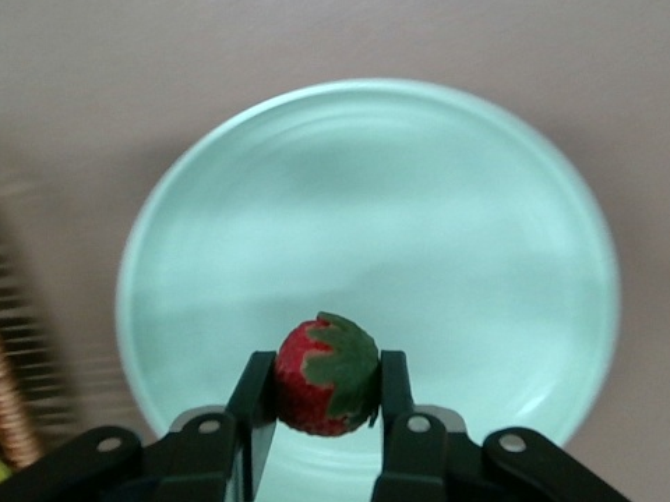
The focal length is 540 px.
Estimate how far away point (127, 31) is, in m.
0.21
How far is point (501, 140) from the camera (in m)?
0.21
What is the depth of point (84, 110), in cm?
21.8
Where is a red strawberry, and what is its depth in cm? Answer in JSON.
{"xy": [328, 374], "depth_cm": 13.9}
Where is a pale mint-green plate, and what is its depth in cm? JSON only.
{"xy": [496, 241], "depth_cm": 22.9}
